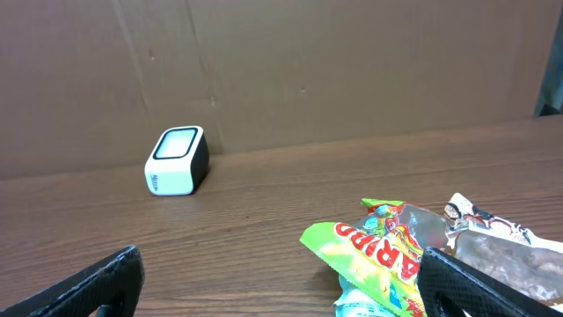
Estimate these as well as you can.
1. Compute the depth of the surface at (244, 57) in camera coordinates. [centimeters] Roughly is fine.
Depth: 57 centimeters.
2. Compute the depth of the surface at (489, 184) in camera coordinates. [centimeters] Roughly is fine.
Depth: 41 centimeters.
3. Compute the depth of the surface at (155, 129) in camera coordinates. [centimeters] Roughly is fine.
Depth: 65 centimeters.
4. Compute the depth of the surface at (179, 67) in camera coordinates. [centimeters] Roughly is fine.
Depth: 59 centimeters.
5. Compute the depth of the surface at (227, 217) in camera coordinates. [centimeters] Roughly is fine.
Depth: 44 centimeters.
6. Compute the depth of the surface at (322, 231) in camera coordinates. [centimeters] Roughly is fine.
Depth: 29 centimeters.
